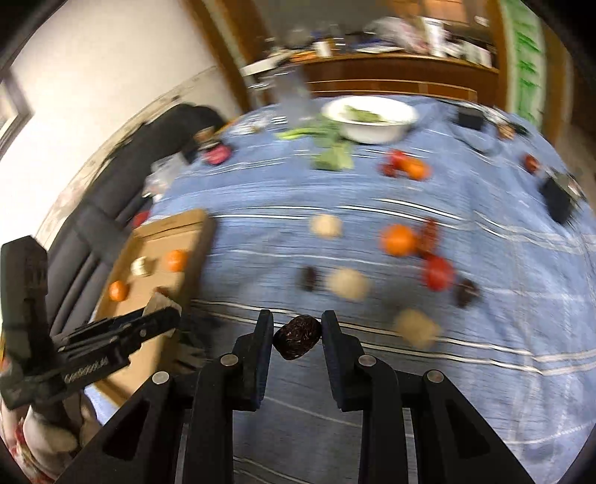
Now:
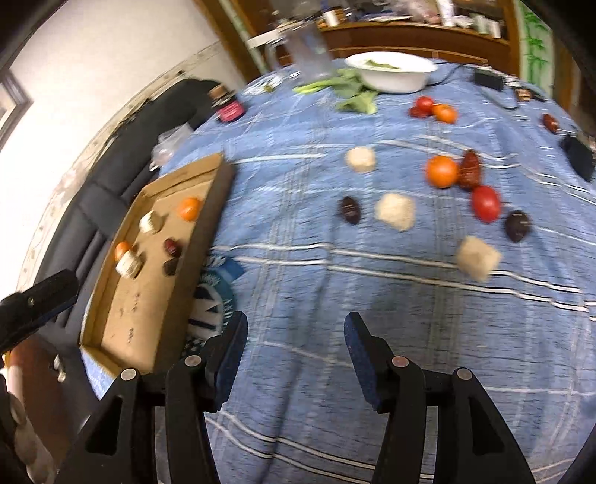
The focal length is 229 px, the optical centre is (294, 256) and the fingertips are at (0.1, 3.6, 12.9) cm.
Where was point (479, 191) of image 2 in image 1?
[431, 260]
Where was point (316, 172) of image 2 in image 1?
[285, 237]
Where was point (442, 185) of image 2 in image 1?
[397, 253]
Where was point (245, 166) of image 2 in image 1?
[225, 221]
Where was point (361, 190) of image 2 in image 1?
[323, 258]
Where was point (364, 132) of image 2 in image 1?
[335, 194]
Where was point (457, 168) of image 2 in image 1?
[414, 236]
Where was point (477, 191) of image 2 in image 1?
[430, 259]
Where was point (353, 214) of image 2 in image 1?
[311, 285]
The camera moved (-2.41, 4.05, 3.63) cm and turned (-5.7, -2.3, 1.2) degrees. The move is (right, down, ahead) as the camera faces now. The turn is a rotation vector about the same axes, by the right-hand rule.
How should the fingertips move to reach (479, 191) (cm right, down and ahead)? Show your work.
Match in image 1: (431, 260)
Lens distortion: too large to triangulate
Depth by eye ≈ 13.9 cm
Right of the camera ≈ 15.4 cm
Down from the camera ≈ -5.4 cm
Offset = (right, down, depth) - fingertips = (15.4, -5.4, 13.9) - (0.1, 3.6, 12.9) = (15.3, -9.0, 1.0) cm
Between the fingers? no
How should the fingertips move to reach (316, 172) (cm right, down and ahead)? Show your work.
Match in image 1: (285, 237)
Lens distortion: too large to triangulate
Depth by eye ≈ 24.0 cm
Right of the camera ≈ 2.4 cm
Down from the camera ≈ -9.3 cm
Offset = (right, down, depth) - fingertips = (2.4, -9.3, 24.0) - (0.1, 3.6, 12.9) = (2.3, -12.9, 11.1) cm
Between the fingers? no
